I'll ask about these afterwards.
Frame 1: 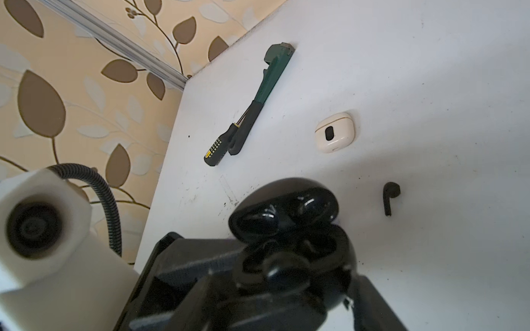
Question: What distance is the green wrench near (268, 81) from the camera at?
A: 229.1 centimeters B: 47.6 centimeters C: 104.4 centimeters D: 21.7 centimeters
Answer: B

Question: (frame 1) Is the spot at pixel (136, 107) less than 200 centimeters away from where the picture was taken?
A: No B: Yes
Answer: B

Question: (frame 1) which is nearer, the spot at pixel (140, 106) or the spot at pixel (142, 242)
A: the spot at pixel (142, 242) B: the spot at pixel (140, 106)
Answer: A

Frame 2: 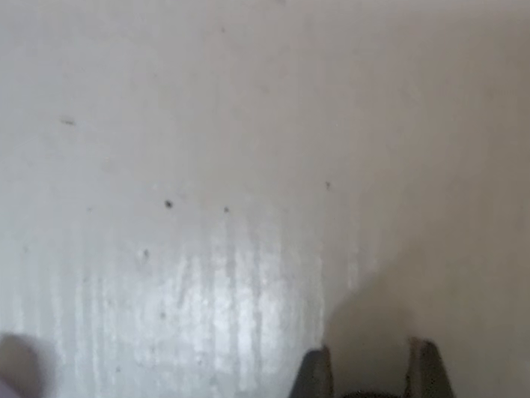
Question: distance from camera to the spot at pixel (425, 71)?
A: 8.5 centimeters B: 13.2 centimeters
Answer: A

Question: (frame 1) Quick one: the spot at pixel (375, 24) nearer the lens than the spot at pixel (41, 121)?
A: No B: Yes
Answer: B

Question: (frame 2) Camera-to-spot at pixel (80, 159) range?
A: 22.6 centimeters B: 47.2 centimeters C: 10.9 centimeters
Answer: C

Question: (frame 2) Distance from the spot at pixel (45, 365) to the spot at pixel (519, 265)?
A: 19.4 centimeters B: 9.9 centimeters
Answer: B

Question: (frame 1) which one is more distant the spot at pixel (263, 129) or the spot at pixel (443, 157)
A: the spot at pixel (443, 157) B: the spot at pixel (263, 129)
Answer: B

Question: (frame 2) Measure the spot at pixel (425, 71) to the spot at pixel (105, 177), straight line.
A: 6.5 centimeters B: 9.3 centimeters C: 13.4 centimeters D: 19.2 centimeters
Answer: A

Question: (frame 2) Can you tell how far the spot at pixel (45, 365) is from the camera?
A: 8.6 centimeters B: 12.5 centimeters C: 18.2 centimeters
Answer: B

